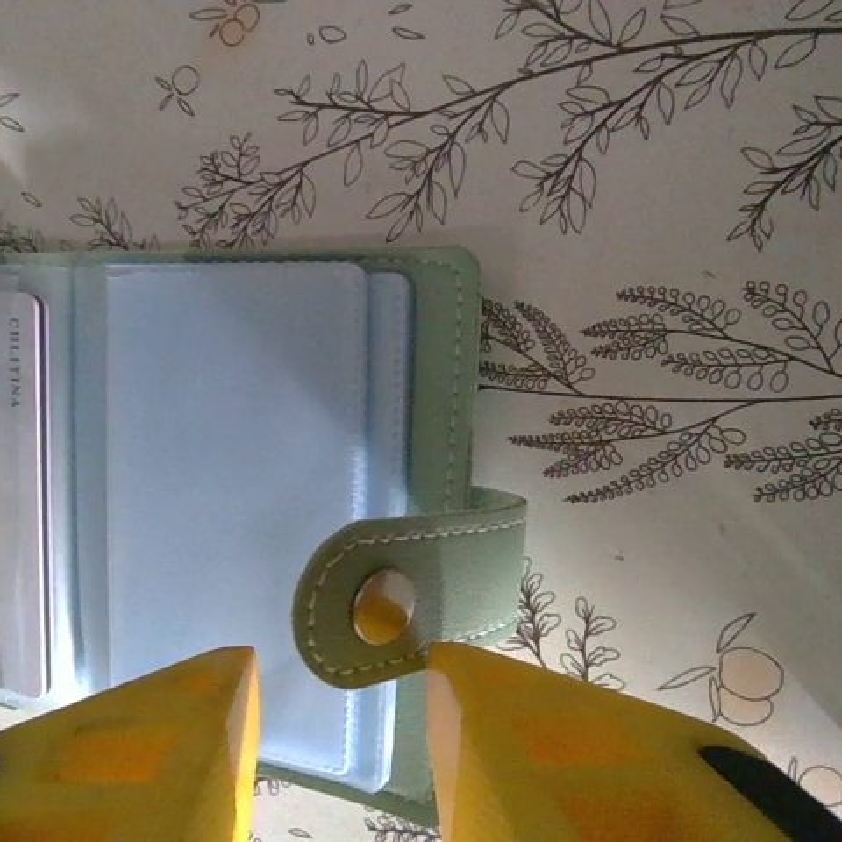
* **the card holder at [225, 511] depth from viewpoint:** 13 centimetres
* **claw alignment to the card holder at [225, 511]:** 2 centimetres to the left, then 0 centimetres up
